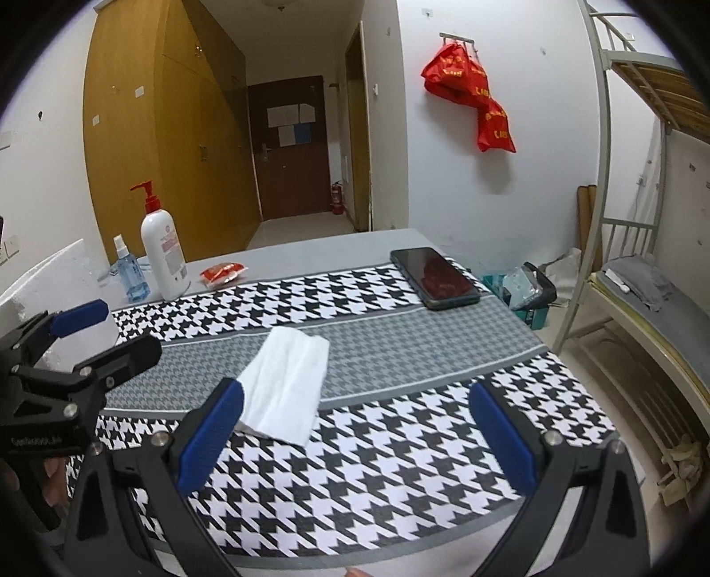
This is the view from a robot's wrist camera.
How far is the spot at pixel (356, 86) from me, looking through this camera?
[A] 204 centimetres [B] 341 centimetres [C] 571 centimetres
A
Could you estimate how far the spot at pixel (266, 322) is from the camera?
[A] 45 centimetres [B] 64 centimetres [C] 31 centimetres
C
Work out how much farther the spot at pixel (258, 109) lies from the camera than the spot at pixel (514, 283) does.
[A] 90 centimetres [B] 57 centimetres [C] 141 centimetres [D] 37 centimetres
C
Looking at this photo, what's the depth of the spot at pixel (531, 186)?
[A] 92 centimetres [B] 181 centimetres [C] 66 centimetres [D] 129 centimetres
D
